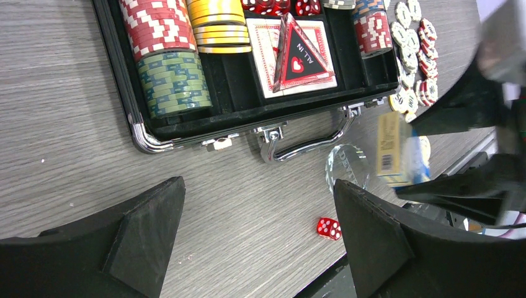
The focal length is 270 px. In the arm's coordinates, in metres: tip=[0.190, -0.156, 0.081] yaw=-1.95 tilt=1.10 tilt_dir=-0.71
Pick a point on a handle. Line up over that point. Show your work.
Handle: at (273, 158)
Where the gripper would land: (207, 183)
Offset right in the image: about 0.054 m
Offset up in the image: about 0.021 m
Image right, in the arm's axes = (cos(yaw), sin(yaw)) = (cos(-1.95), sin(-1.95)) = (-0.370, -0.929)
Image up, in the arm's axes = (-sin(yaw), cos(yaw)) = (0.929, -0.370)
Move = offset right * image right + offset up * image up = 0.054 * (-0.370, -0.929) + 0.021 * (0.929, -0.370) = (0.000, -0.058) m
Target = tip + move = (0.190, -0.156) + (0.000, -0.058) = (0.190, -0.214) m
Distance to move = sqrt(0.000^2 + (-0.058)^2) = 0.058 m
Lined up before the move (within 0.02 m)? 0.058 >= 0.02, so no
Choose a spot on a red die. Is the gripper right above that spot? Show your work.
Red die: at (329, 230)
Where the gripper would land: (207, 183)
Offset right in the image: about 0.122 m
Offset up in the image: about -0.045 m
Image right, in the arm's axes = (cos(yaw), sin(yaw)) = (cos(-1.95), sin(-1.95)) = (-0.370, -0.929)
Image up, in the arm's axes = (-sin(yaw), cos(yaw)) = (0.929, -0.370)
Move = offset right * image right + offset up * image up = 0.122 * (-0.370, -0.929) + (-0.045) * (0.929, -0.370) = (-0.087, -0.097) m
Target = tip + move = (0.190, -0.156) + (-0.087, -0.097) = (0.103, -0.253) m
Distance to move = sqrt((-0.087)^2 + (-0.097)^2) = 0.130 m
Lined up (within 0.02 m)? 0.130 >= 0.02, so no
